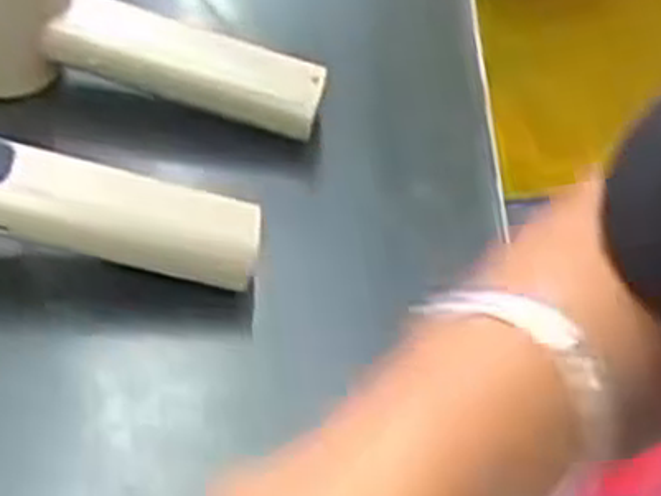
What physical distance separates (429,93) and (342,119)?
58 millimetres

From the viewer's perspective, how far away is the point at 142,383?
0.396 m

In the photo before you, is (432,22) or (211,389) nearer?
(211,389)

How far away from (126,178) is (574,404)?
17.4 centimetres

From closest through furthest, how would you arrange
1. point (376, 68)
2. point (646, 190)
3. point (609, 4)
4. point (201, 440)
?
point (646, 190), point (201, 440), point (609, 4), point (376, 68)

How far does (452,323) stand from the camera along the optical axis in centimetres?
32.2

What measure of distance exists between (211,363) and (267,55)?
13.1 centimetres

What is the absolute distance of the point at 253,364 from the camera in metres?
0.420

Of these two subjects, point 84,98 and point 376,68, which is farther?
point 376,68

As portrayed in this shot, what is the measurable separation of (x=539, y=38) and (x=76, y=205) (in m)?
0.380

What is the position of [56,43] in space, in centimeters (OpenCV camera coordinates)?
(-10.4, -7.8, 46.6)

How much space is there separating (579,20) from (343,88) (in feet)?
0.489

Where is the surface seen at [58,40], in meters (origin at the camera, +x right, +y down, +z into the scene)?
(-0.104, -0.079, 0.465)

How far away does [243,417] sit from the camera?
1.301 ft

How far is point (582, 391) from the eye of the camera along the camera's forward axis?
313mm

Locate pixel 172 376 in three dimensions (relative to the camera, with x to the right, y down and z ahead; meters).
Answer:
(-0.052, 0.042, 0.402)

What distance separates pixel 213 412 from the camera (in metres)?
0.395

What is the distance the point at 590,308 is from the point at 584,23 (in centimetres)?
40.3

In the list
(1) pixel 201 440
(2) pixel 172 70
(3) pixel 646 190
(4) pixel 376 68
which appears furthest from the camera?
(4) pixel 376 68

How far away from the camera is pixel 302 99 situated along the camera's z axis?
0.474m

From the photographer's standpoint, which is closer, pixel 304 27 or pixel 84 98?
pixel 84 98

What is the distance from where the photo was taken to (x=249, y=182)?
479 millimetres

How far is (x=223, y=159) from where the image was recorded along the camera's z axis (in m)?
0.482
